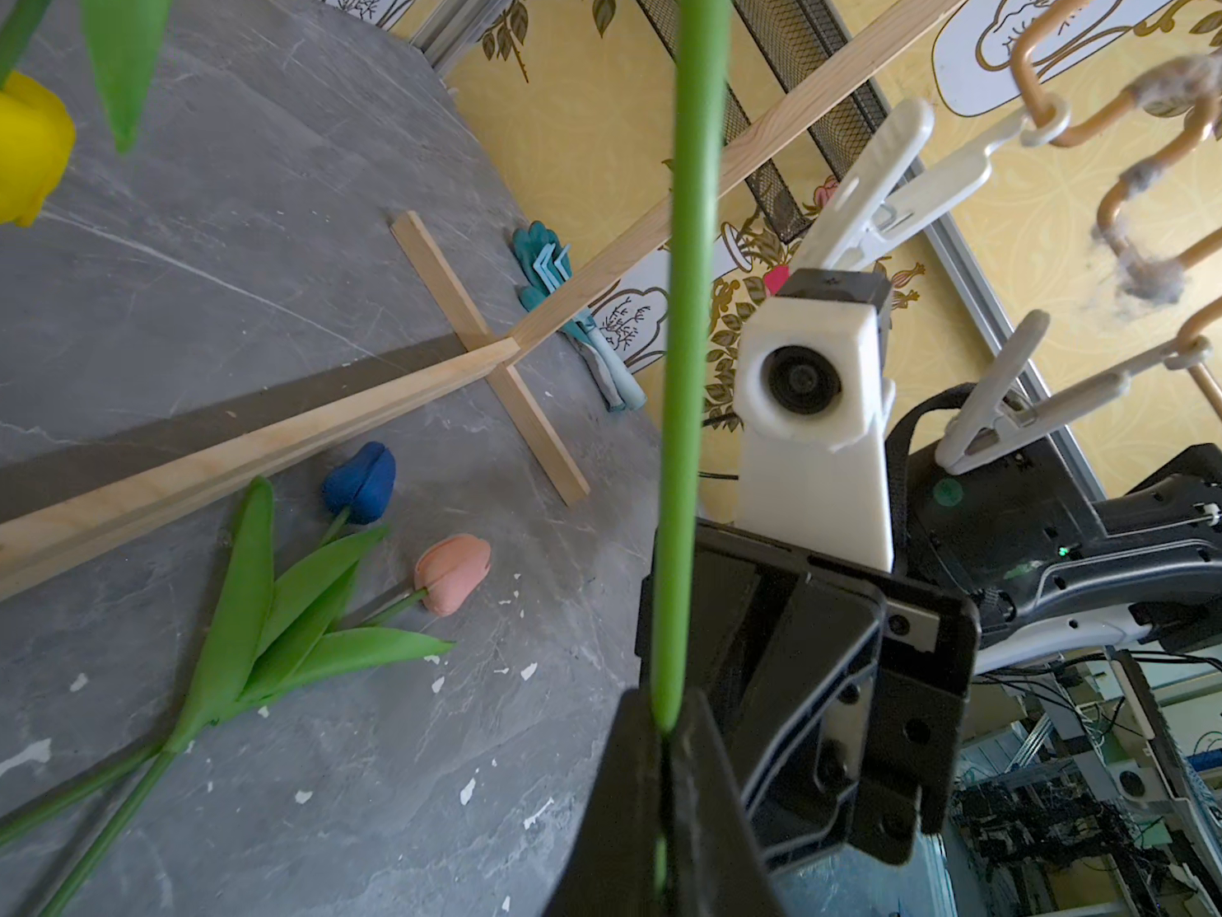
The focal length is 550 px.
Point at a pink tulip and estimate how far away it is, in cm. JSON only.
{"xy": [453, 572], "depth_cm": 32.0}
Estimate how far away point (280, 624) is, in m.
0.248
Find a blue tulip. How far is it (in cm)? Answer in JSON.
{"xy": [362, 483], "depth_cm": 29.5}
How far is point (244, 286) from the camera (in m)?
0.330
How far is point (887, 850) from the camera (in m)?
0.144
